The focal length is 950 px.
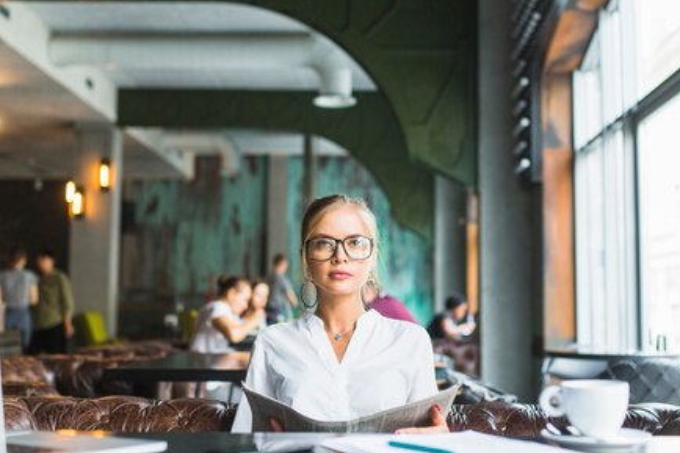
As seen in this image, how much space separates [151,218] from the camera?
18.6 m

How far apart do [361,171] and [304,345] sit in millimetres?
16360

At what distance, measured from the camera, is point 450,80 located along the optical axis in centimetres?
763

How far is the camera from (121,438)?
1393mm

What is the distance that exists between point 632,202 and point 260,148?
12602 millimetres

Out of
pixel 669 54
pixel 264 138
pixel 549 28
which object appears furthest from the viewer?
pixel 264 138

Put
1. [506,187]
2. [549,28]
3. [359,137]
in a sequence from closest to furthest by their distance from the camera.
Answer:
[549,28], [506,187], [359,137]

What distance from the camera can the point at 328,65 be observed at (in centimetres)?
1019

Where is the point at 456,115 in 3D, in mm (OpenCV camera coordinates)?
(934, -891, 7635)

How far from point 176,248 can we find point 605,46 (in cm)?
1328

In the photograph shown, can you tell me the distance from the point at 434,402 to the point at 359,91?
11306mm

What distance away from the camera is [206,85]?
42.0 feet

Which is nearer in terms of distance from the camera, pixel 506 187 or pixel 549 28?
pixel 549 28

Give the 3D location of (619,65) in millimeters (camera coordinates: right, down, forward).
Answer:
(1682, -971, 5736)

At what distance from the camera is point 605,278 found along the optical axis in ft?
21.4

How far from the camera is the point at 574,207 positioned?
7.08 metres

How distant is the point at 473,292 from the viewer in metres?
13.1

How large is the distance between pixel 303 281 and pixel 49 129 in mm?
12009

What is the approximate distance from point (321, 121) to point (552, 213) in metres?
6.12

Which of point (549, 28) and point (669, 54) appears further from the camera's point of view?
point (549, 28)

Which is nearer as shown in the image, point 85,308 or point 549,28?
point 549,28

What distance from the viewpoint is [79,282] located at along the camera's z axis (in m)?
13.0

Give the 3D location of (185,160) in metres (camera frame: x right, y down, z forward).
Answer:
(-2.90, -1.24, 17.91)
